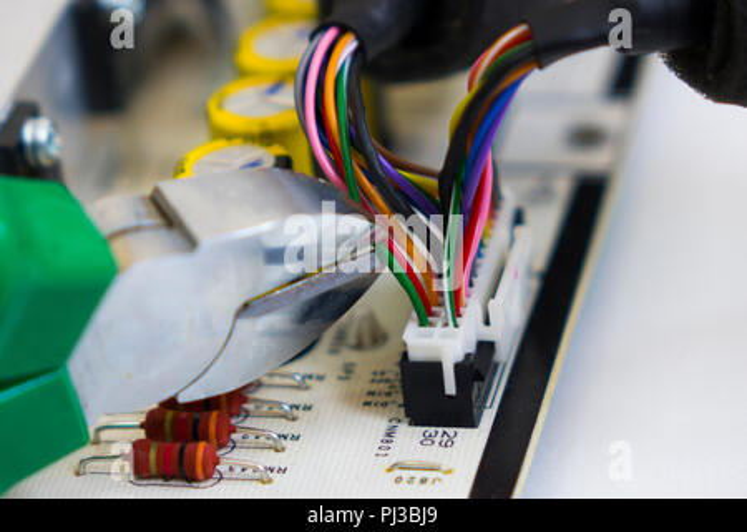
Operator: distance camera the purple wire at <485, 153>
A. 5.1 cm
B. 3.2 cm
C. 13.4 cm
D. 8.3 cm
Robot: C
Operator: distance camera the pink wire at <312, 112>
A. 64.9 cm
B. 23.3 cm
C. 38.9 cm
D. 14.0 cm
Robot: D
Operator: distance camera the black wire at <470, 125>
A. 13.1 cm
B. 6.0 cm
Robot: A
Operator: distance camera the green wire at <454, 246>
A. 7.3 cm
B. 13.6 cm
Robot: B
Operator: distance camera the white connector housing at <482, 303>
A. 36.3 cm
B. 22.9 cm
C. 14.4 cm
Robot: C
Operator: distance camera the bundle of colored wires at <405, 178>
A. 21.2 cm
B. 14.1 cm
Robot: B
